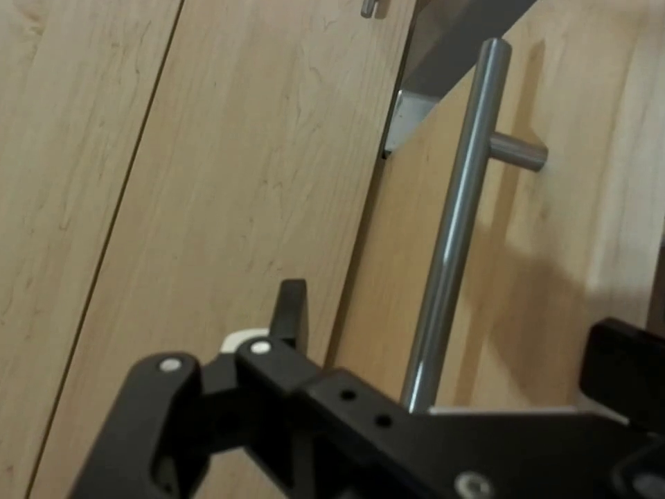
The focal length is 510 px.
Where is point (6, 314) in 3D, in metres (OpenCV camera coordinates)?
(-0.332, 0.067, 0.533)

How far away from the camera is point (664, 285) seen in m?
0.513

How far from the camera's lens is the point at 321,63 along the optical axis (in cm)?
53.5

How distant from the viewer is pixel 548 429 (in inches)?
3.55

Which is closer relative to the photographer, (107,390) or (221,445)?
(221,445)

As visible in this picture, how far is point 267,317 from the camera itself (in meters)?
0.504

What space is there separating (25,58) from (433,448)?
654 millimetres

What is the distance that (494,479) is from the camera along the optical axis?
7.0 cm

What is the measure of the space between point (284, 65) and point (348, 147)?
114 mm

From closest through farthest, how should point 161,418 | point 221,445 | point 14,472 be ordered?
point 161,418 → point 221,445 → point 14,472

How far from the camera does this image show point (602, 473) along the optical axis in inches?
3.15

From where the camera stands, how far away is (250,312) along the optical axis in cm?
50.7

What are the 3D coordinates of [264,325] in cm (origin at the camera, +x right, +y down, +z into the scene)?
(-6.6, 7.5, 50.3)

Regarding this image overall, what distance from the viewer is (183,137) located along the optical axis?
54.0cm

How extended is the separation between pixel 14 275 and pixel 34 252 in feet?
0.101

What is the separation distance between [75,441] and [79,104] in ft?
1.143

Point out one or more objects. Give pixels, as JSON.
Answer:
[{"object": "handle", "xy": [458, 221]}]

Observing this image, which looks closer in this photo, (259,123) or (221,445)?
(221,445)
